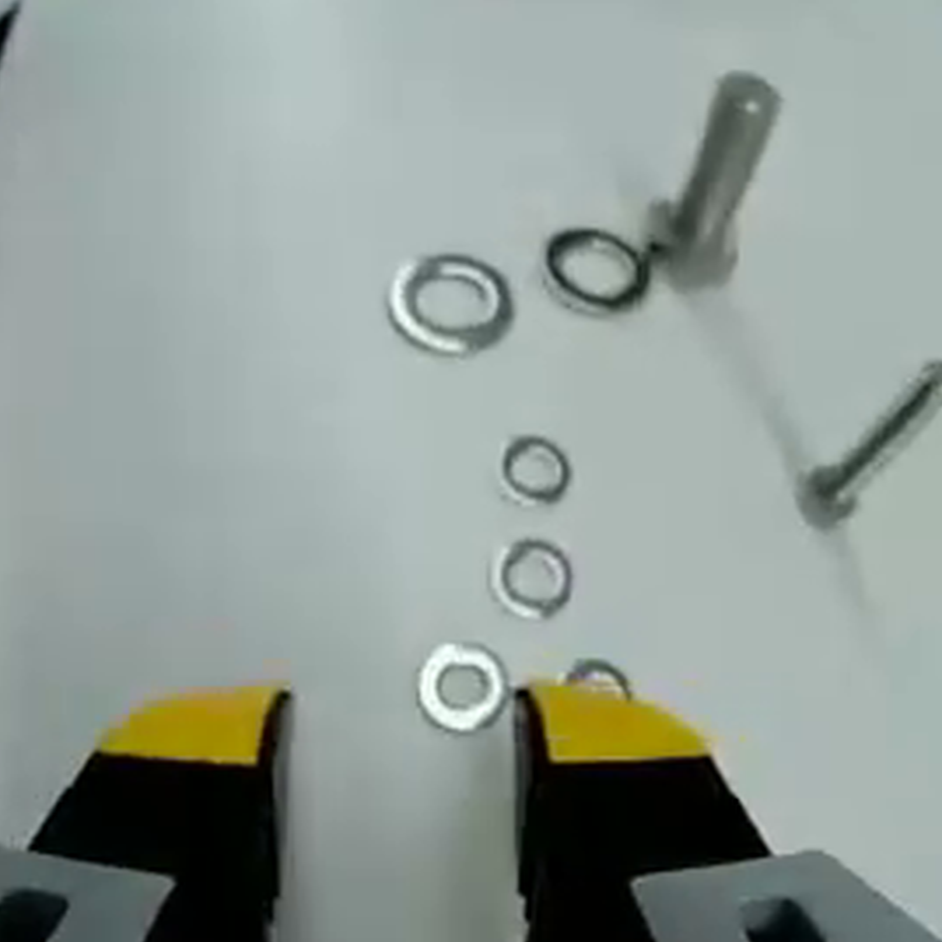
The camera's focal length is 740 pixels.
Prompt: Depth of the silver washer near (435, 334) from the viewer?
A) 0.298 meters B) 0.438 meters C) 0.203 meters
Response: C

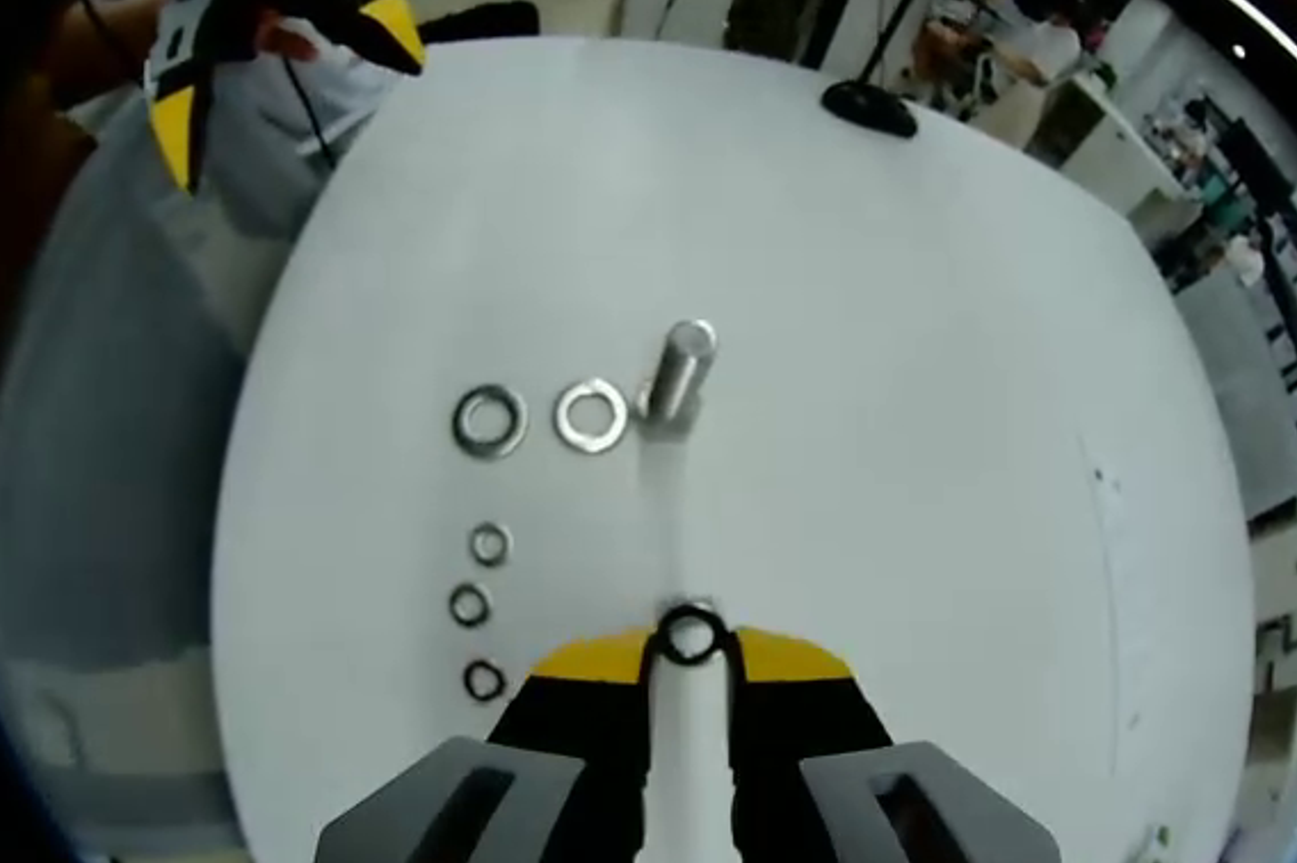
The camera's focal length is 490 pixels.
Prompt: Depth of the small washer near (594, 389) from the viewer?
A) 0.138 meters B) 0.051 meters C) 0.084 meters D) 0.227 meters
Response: D

